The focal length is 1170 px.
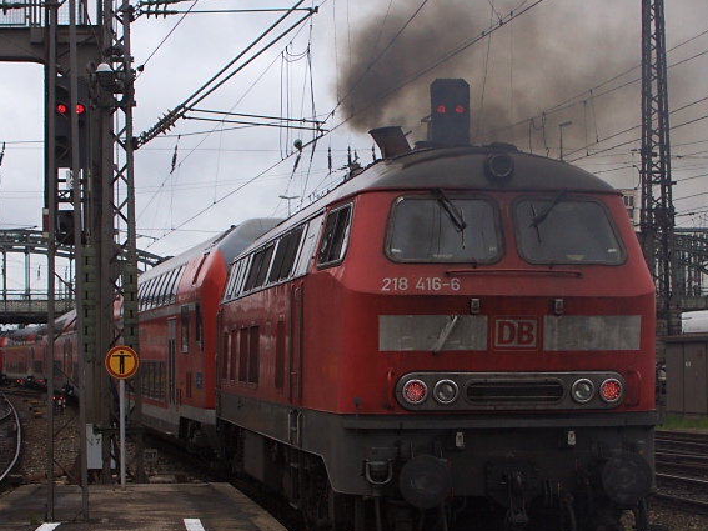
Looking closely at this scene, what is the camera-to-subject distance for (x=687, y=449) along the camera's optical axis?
21.9m

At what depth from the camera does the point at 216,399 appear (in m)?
16.8

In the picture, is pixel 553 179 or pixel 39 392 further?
pixel 39 392

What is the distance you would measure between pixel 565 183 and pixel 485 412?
2.16m

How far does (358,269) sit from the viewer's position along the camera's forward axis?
9.30m

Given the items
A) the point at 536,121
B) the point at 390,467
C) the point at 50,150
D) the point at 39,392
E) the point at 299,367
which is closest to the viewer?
the point at 390,467

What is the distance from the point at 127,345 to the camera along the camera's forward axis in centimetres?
1628

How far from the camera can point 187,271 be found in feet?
70.1

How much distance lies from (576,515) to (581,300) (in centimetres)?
174

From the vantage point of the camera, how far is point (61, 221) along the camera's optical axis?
20.2 m

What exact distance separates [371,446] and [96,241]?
10101 mm

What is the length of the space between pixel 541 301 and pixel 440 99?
499 cm

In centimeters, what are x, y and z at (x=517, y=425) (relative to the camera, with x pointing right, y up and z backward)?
(128, -125, -911)

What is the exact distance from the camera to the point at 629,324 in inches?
377

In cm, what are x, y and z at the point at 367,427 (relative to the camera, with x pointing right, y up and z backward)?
(11, -125, -898)

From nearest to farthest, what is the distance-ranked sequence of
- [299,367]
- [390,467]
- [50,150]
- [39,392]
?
[390,467], [299,367], [50,150], [39,392]

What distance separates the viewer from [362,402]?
9.06 m

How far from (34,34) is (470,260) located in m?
15.4

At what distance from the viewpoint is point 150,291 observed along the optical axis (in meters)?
26.9

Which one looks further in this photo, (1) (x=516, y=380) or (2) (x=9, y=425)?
(2) (x=9, y=425)

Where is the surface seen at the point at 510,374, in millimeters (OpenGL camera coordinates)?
(1246, -866, -9292)

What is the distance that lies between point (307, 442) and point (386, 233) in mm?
2136

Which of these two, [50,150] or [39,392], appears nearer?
[50,150]
